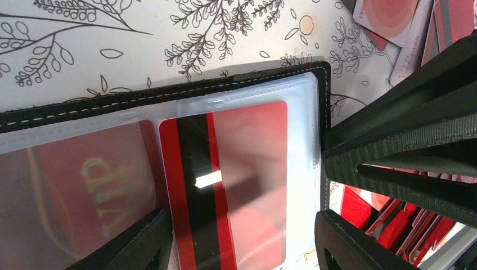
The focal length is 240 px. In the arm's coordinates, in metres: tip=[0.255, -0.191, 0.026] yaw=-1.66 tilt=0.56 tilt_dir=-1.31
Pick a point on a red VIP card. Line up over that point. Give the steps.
Red VIP card: pixel (224, 145)
Where the gripper would land: (227, 205)
Offset right in the image ≈ 0.000 m
Offset up in the image ≈ 0.027 m
Image right, in the arm's axes = (cos(yaw), sin(yaw)) = (cos(-1.66), sin(-1.66)) = (-0.089, -0.996)
Image up, in the arm's axes = (-sin(yaw), cos(yaw)) = (0.996, -0.089)
Move = offset right × image right + offset up × image up = 0.000 × (-0.089, -0.996) + 0.027 × (0.996, -0.089) = (0.027, -0.002) m
Goal = tip + move = (0.255, -0.191) + (0.027, -0.002) = (0.282, -0.193) m
Distance to move = √(0.027² + (-0.002)²) = 0.027 m
Lined up before the move (within 0.02 m)? 0.027 ≥ 0.02, so no
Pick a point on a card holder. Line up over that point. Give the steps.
Card holder: pixel (83, 176)
Where the gripper would land: (227, 205)
Offset right in the image ≈ -0.051 m
Offset up in the image ≈ 0.025 m
Image right, in the arm's axes = (cos(yaw), sin(yaw)) = (cos(-1.66), sin(-1.66)) = (-0.089, -0.996)
Image up, in the arm's axes = (-sin(yaw), cos(yaw)) = (0.996, -0.089)
Move = offset right × image right + offset up × image up = -0.051 × (-0.089, -0.996) + 0.025 × (0.996, -0.089) = (0.029, 0.049) m
Goal = tip + move = (0.255, -0.191) + (0.029, 0.049) = (0.284, -0.142) m
Distance to move = √(0.029² + 0.049²) = 0.057 m
Lined up before the move (within 0.02 m)? 0.057 ≥ 0.02, so no
